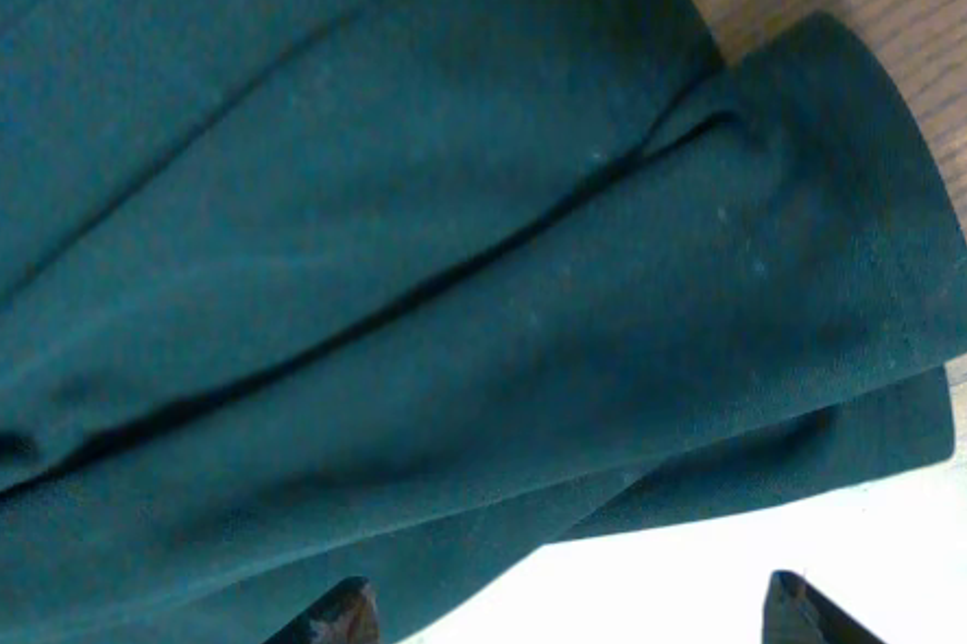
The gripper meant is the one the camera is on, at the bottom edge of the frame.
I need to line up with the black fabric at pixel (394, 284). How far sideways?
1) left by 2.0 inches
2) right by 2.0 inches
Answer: 1
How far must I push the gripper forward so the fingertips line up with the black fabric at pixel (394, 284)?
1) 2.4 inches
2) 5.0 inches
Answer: 2
